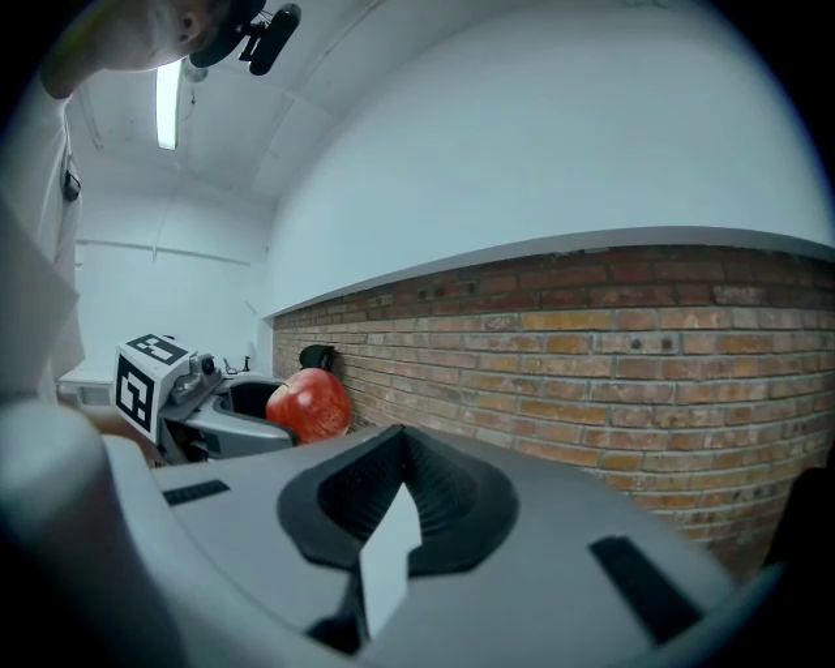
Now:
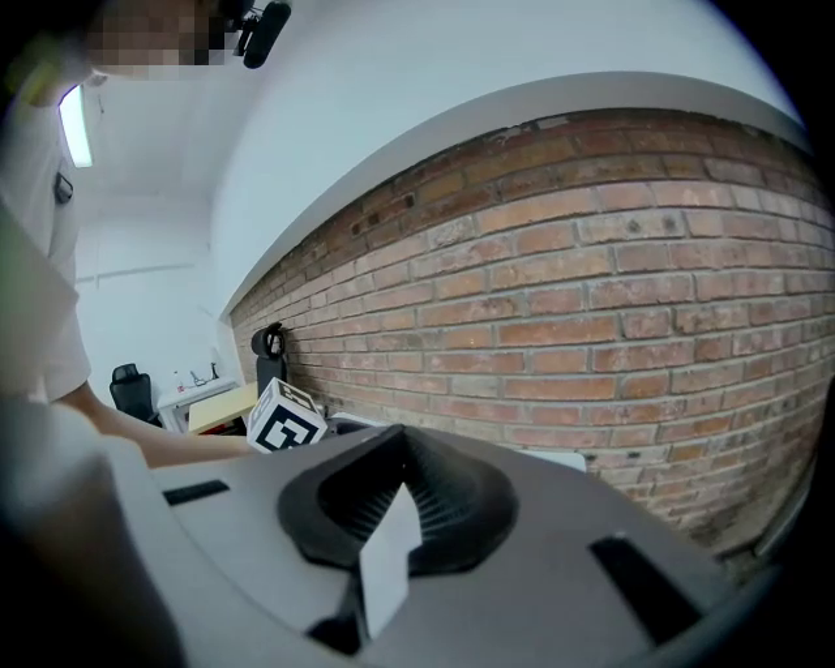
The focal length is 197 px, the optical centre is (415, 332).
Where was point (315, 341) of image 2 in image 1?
[363, 370]
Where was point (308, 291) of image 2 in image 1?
[367, 328]
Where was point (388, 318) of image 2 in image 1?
[436, 373]
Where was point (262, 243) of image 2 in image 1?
[337, 280]
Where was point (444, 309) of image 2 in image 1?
[482, 378]
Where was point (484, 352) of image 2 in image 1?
[507, 416]
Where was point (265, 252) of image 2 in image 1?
[338, 289]
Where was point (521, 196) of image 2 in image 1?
[556, 308]
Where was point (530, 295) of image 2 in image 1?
[547, 382]
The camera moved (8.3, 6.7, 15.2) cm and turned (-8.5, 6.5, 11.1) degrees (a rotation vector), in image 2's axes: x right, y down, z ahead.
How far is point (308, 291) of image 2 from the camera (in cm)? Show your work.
In image 1: (367, 328)
Lens distortion: too large to triangulate
Estimated depth ≈ 71.4 cm
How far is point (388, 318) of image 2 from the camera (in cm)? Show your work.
In image 1: (436, 373)
Lens distortion: small
Corrected for the turn = (436, 373) rotated by (8.5, -6.5, -11.1) degrees = (418, 341)
Parallax in x = 418 − 388 = 30 px
Pixels from centre = 418 − 415 = 3 px
Depth = (focal length × move right − pixels from centre × move ahead) ÷ parallax = (197 × 8.3 − 3 × 15.2) ÷ 30 = (1635.1 − 45.6) ÷ 30 = 1589.5 ÷ 30 = 53.0 cm
